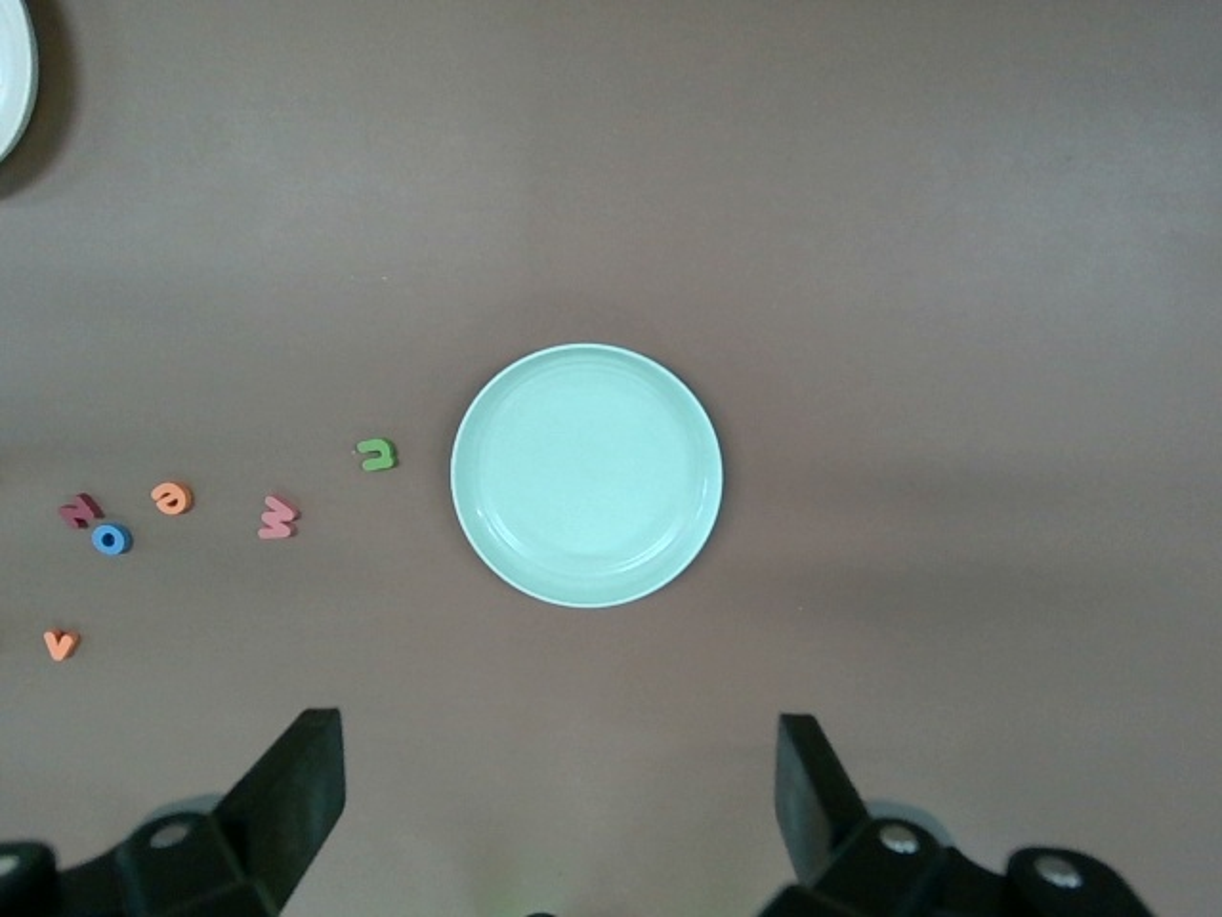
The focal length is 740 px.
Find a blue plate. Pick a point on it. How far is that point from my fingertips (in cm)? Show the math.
Where the fingertips would meet: pixel (567, 730), depth ≈ 16.4 cm
Blue plate: pixel (587, 457), depth ≈ 55.6 cm
Forward = object depth − fingertip depth = 55.6 − 16.4 = 39.2 cm
Right of the fingertips ≈ -1.1 cm
Down from the fingertips ≈ -6.3 cm
Total distance = √(forward² + right² + down²) = √(39.2² + (-1.1)² + (-6.3)²) = 39.7 cm
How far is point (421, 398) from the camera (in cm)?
55.5
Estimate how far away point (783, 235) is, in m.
0.52
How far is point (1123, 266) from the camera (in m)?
0.52
